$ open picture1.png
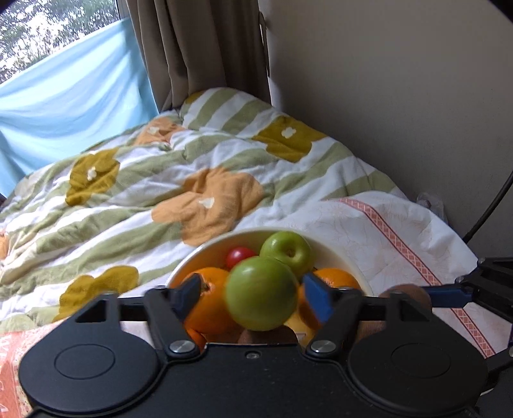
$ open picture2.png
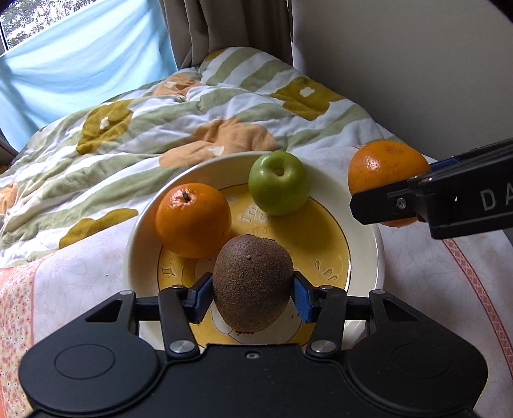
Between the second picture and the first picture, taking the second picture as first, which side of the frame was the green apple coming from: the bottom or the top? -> the top
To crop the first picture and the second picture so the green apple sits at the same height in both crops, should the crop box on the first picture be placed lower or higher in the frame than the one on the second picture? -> lower
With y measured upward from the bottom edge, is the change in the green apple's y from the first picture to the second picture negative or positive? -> positive
